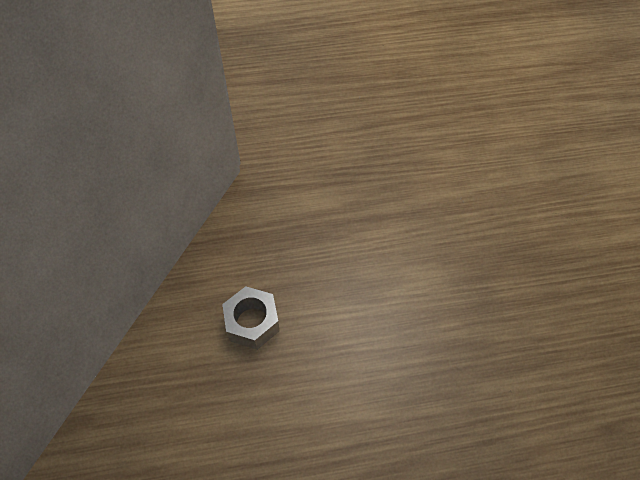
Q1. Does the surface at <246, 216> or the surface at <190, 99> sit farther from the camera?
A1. The surface at <246, 216>.

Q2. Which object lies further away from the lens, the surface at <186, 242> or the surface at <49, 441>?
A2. The surface at <186, 242>.

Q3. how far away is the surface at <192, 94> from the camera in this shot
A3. ~29.3 cm.

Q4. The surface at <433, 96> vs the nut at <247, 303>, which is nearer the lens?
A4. The nut at <247, 303>.

